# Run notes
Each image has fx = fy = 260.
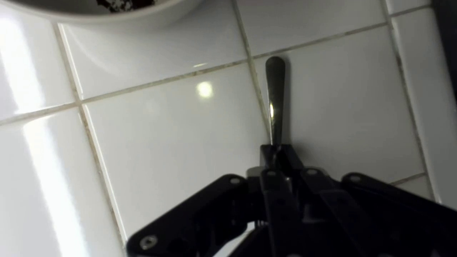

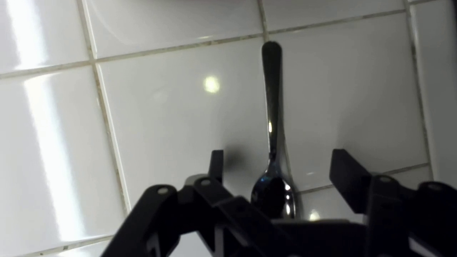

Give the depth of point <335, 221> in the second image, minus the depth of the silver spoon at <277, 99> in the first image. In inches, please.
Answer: -2.9
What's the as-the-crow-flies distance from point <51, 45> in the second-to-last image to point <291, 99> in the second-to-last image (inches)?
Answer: 6.1
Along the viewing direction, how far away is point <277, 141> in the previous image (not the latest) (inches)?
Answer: 6.7
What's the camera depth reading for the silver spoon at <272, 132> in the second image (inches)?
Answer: 6.8
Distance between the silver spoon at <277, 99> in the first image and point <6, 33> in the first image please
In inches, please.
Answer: 6.8
